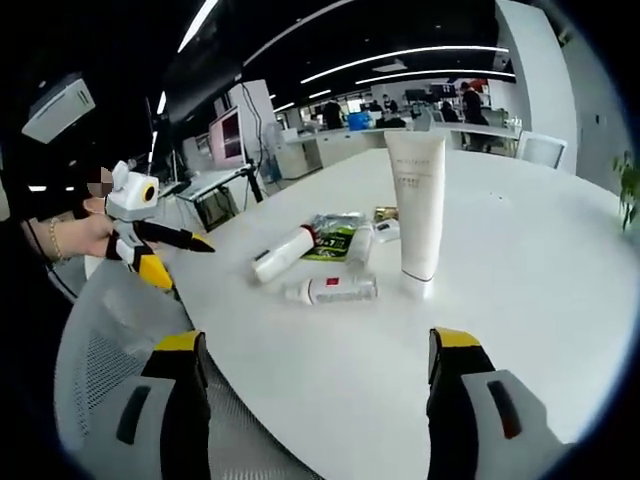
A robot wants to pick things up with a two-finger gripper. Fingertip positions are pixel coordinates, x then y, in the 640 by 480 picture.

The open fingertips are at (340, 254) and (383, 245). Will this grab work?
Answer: Yes

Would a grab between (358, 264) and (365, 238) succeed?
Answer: No

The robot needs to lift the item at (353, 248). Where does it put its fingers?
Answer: [[347, 249], [378, 249]]

